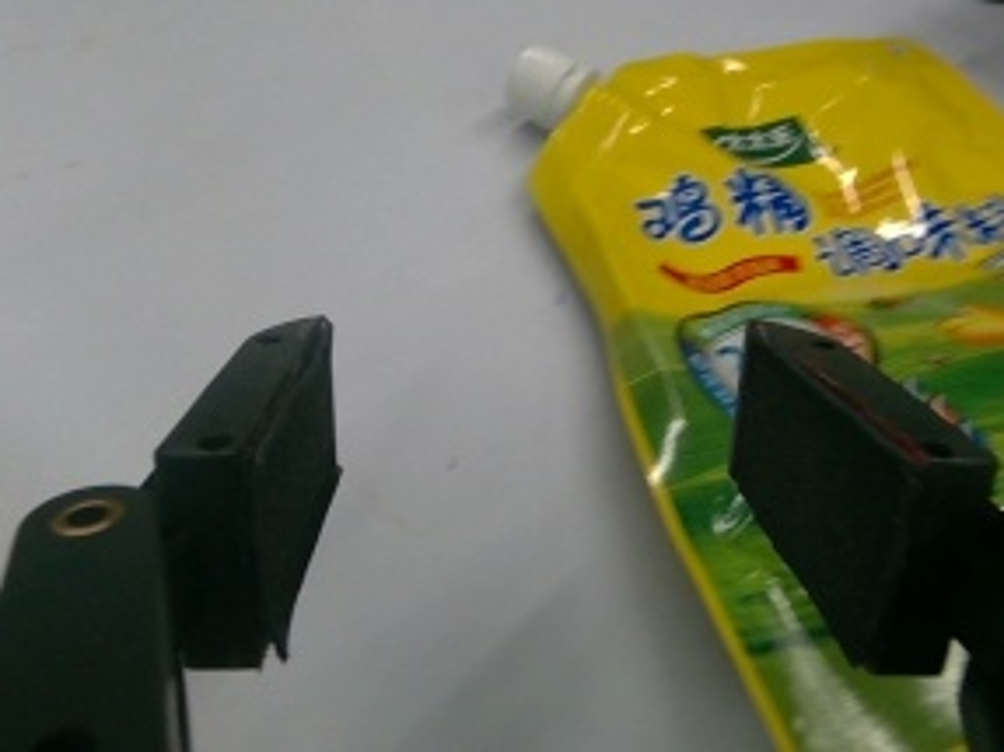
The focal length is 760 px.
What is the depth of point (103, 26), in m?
0.277
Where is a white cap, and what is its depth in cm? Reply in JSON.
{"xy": [550, 78], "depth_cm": 21.6}
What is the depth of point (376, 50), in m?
0.264
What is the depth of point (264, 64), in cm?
26.0
